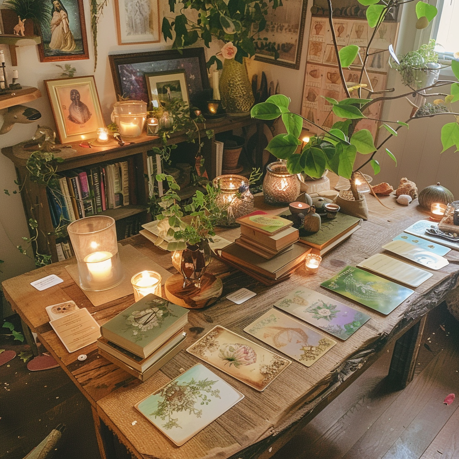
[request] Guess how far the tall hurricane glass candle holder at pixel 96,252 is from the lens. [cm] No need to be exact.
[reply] 156
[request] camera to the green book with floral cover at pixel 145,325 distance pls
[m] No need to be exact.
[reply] 1.33
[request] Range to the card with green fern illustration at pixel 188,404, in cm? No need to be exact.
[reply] 125
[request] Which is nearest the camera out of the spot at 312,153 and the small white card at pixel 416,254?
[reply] spot at 312,153
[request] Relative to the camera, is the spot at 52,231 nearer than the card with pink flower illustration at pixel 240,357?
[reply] No.
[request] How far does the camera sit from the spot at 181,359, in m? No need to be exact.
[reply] 1.35
